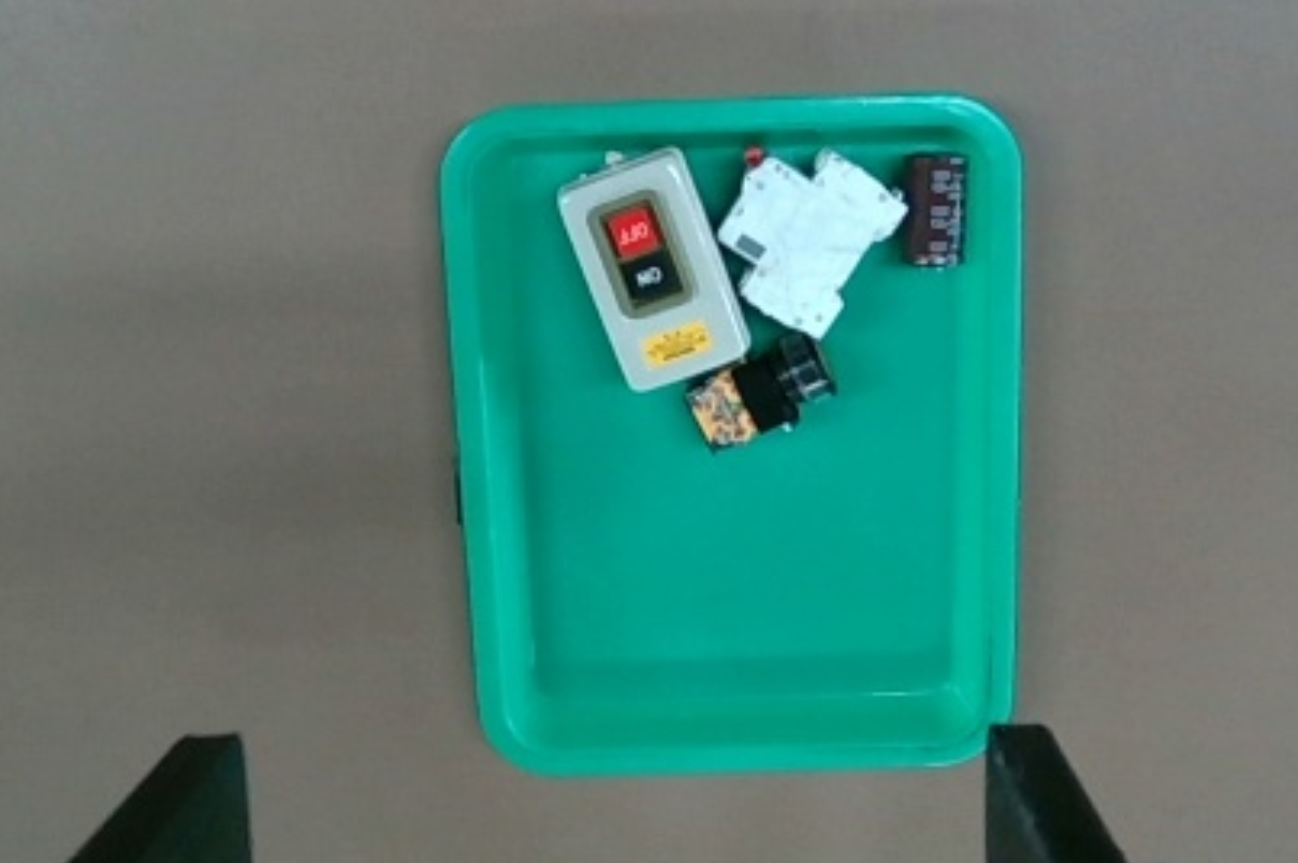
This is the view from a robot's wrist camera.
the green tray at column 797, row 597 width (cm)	26.5
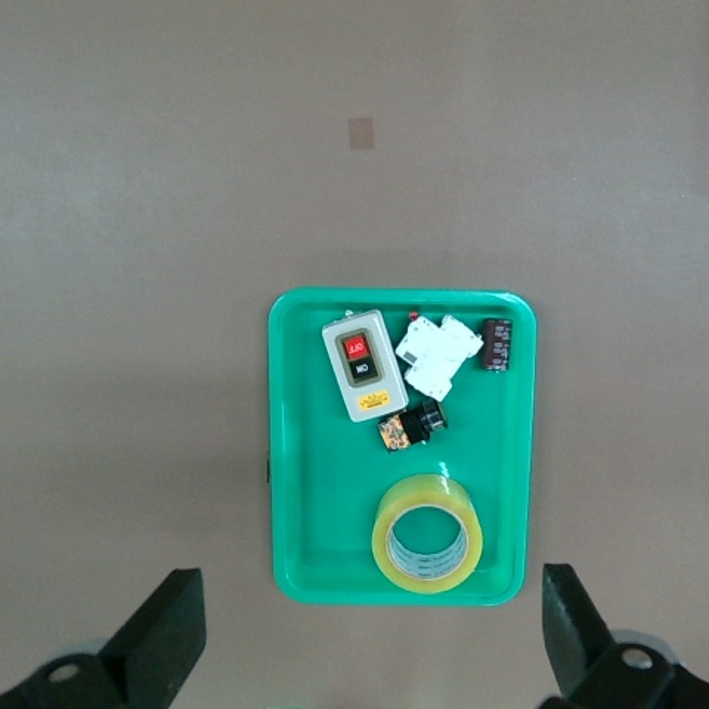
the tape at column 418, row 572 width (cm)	10.7
